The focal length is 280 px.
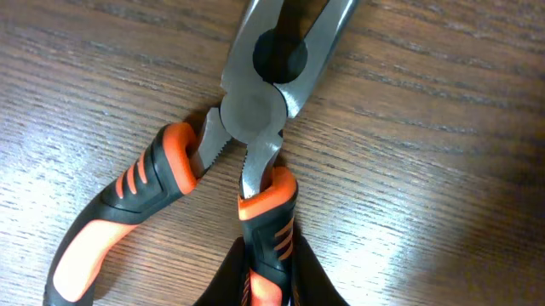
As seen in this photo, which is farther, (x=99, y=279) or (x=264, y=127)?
(x=99, y=279)

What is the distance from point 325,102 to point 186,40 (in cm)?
4.3

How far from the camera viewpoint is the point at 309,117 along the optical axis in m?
0.082

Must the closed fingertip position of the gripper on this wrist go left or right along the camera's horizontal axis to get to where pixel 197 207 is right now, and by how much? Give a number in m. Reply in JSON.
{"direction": "left", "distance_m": 0.024}

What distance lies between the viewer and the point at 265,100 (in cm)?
7.0

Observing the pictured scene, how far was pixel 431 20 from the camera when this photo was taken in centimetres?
7.3

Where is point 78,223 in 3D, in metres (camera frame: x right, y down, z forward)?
(-0.052, 0.019, 0.074)

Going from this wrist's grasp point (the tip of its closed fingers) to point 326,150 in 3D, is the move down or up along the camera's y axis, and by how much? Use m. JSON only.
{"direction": "up", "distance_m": 0.035}

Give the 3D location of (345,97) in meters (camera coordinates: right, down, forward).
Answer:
(0.021, -0.016, 0.080)

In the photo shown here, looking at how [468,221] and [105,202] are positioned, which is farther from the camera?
[468,221]

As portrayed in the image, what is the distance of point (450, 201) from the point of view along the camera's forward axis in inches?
3.57

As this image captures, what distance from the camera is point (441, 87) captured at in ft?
0.258

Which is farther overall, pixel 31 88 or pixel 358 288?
pixel 358 288

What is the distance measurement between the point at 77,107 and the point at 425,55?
4.02 inches

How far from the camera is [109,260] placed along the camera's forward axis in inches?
4.02

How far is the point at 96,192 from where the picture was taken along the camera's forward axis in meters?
0.092

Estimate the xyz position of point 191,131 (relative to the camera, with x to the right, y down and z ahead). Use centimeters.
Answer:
(-2.2, -0.6, 7.3)

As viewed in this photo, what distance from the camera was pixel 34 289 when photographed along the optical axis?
0.108 meters

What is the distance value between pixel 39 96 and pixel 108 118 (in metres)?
0.021

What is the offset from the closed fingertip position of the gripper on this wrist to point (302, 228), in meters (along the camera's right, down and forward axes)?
(0.011, -0.008, 0.000)

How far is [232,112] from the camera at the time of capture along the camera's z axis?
0.071 metres

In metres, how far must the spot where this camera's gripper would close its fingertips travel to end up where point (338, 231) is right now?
0.024

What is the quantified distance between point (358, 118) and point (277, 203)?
0.035 m

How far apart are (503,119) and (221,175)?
0.087 metres
